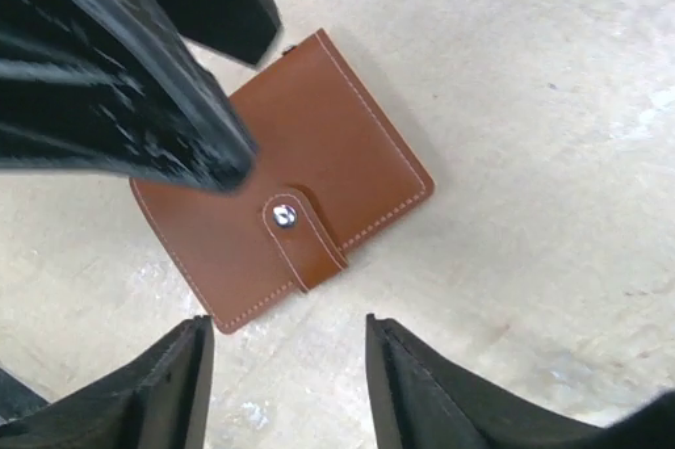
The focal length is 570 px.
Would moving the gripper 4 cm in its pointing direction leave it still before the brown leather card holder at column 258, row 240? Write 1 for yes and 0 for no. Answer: 1
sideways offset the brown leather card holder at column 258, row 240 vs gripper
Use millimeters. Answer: Left 14 mm.
